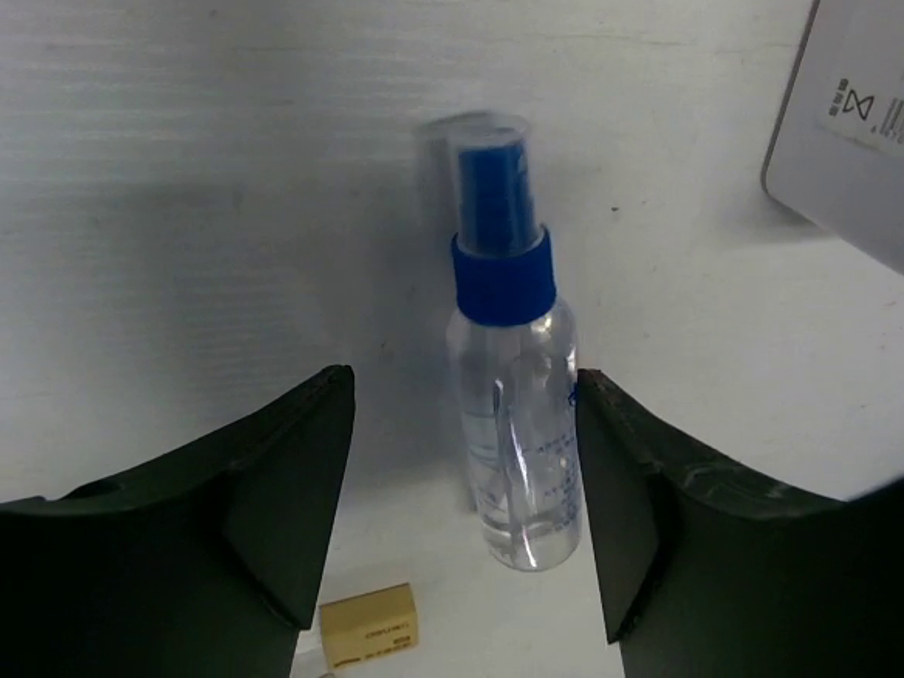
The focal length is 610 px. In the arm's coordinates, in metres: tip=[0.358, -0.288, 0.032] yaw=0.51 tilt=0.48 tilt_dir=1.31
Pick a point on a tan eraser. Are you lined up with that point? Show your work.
Tan eraser: at (369, 619)
Spot straight below the gripper: (461, 380)
Error right in the picture ≈ -0.031 m
Error up in the picture ≈ -0.103 m
Picture right, in the arm's axes = (cos(yaw), sin(yaw)) = (cos(0.51), sin(0.51)) = (0.873, 0.488)
Picture up, in the arm's axes = (-sin(yaw), cos(yaw)) = (-0.488, 0.873)
Move = error right × picture right + error up × picture up = -0.031 × (0.873, 0.488) + (-0.103) × (-0.488, 0.873) = (0.023, -0.105) m
Target = tip + move = (0.358, -0.288) + (0.023, -0.105) = (0.381, -0.393) m
Distance to move = √(0.023² + (-0.105)²) = 0.107 m
Lined up (within 0.02 m)? 0.107 ≥ 0.02, so no
